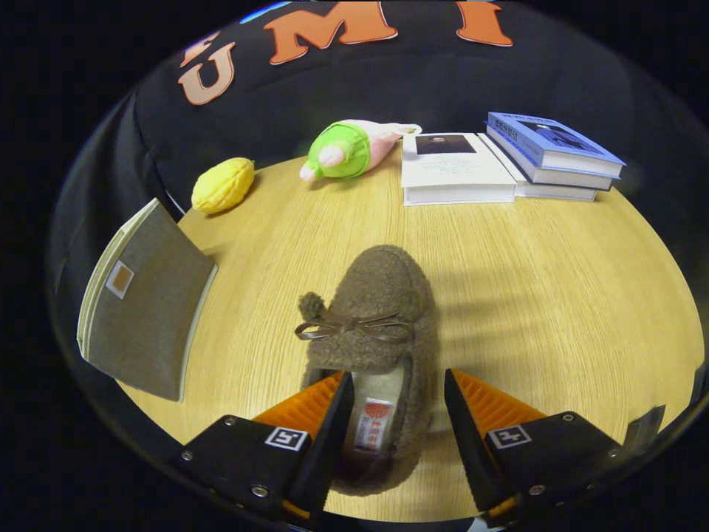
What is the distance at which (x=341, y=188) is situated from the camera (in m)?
0.416

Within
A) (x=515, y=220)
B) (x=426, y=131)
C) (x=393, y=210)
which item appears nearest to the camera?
(x=515, y=220)

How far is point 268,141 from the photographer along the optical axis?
67.3 centimetres

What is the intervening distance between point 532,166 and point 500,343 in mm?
284

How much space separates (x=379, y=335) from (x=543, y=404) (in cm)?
15.8

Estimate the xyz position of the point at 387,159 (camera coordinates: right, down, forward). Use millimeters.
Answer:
(58, -251, 452)

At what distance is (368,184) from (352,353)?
347mm

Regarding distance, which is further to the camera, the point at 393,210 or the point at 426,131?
the point at 426,131

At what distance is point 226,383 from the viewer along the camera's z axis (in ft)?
0.734

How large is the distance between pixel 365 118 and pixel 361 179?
32.6 cm

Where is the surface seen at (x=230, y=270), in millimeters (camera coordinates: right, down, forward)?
(-203, 7, 359)

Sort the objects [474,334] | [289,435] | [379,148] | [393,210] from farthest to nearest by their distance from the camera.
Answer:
[379,148] > [393,210] > [474,334] > [289,435]

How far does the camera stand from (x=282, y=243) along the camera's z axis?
1.177 ft

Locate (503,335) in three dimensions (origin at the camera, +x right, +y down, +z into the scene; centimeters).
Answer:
(12.9, 7.1, 17.7)

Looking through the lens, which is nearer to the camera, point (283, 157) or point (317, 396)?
point (317, 396)

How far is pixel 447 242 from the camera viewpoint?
270mm

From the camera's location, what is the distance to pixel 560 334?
155 millimetres

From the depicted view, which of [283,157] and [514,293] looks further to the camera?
[283,157]

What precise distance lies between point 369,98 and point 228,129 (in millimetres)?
504

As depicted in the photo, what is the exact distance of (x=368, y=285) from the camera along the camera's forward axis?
0.177 metres

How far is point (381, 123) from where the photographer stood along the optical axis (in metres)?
0.564

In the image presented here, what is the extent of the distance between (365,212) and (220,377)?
12.74 inches

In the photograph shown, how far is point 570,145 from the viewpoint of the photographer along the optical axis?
0.203 m
